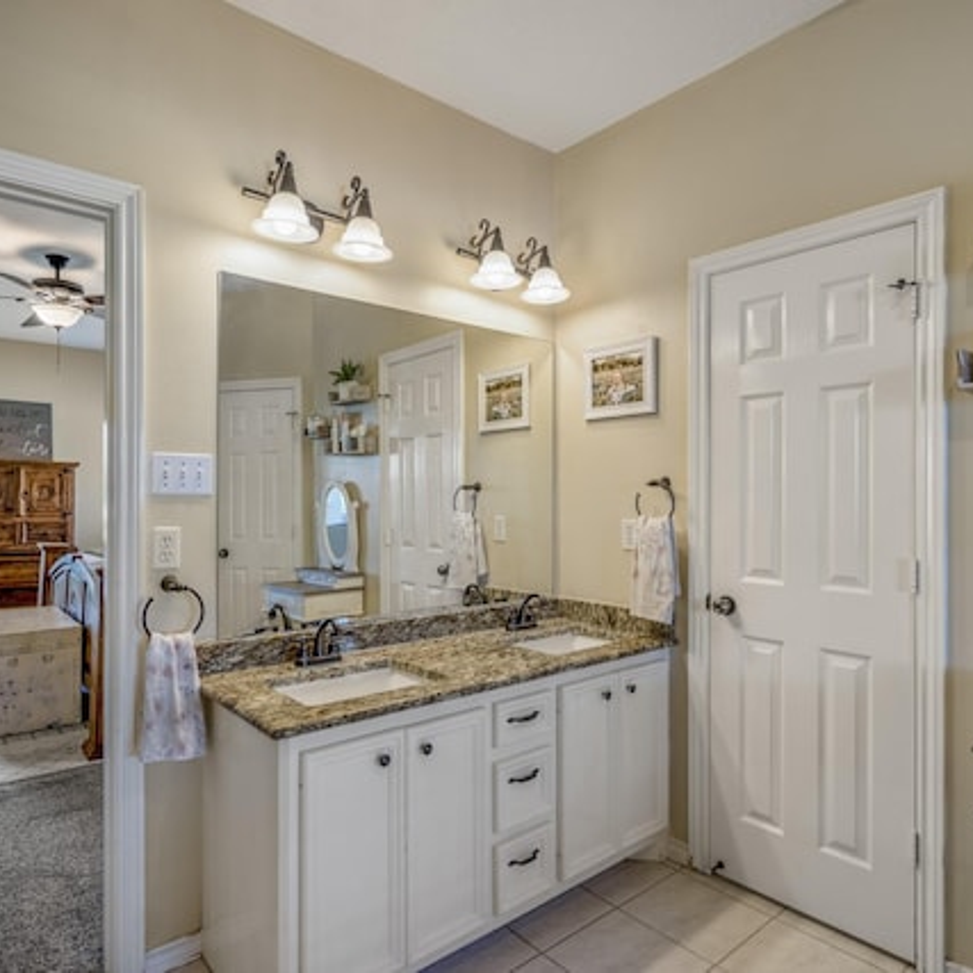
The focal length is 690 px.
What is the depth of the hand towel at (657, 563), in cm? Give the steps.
Edge pixels: (659, 515), (655, 622)
True size ≈ 38.3 cm
Size in the image = √((659 - 655)² + (622 - 515)²) = 107 px
Depth = focal length · true size / size in the image = 690 · 38.3 / 107 = 247.0 cm
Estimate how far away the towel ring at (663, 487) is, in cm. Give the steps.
Edge pixels: (634, 496), (676, 496)
True size ≈ 15.5 cm
Size in the image = 676 - 634 = 42 px
Depth = focal length · true size / size in the image = 690 · 15.5 / 42 = 254.6 cm
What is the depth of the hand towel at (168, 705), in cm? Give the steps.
Edge pixels: (172, 633), (172, 762)
True size ≈ 34.2 cm
Size in the image = 762 - 633 = 129 px
Depth = focal length · true size / size in the image = 690 · 34.2 / 129 = 182.9 cm
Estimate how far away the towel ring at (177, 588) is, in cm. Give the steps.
Edge pixels: (141, 609), (206, 609)
True size ≈ 18.4 cm
Size in the image = 206 - 141 = 65 px
Depth = focal length · true size / size in the image = 690 · 18.4 / 65 = 195.3 cm
